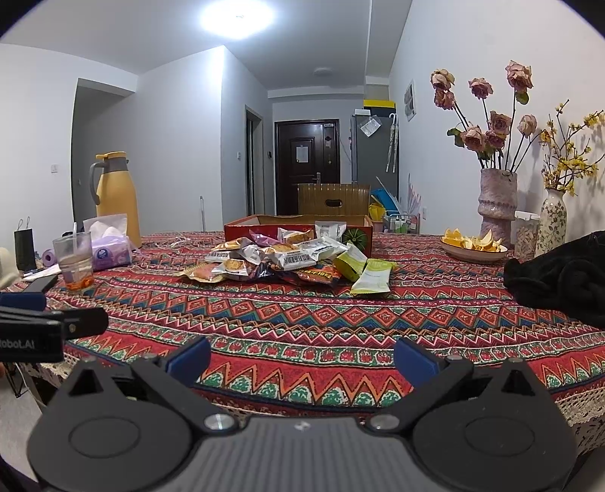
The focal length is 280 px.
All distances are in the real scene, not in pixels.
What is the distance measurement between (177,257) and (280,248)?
318 mm

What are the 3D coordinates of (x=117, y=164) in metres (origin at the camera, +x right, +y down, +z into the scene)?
(-0.564, -0.331, 0.669)

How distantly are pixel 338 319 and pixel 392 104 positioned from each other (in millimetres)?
3510

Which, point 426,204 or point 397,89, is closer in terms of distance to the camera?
point 426,204

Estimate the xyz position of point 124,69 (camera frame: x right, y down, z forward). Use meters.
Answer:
(-2.361, -2.695, 2.386)

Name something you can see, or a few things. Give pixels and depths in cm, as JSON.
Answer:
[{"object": "box", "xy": [242, 229], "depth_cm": 61.9}]

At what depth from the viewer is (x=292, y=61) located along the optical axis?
3.14 m

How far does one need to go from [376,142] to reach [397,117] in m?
0.42

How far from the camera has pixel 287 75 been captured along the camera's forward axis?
11.972 ft

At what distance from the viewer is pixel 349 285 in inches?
17.48

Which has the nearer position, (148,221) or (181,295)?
(181,295)

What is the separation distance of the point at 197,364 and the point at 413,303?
1.052 feet

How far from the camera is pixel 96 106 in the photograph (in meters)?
2.81

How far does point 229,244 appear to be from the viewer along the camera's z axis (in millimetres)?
535

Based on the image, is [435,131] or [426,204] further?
[426,204]

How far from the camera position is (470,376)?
75mm

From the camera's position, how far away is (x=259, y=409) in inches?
7.88

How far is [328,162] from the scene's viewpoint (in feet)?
15.83
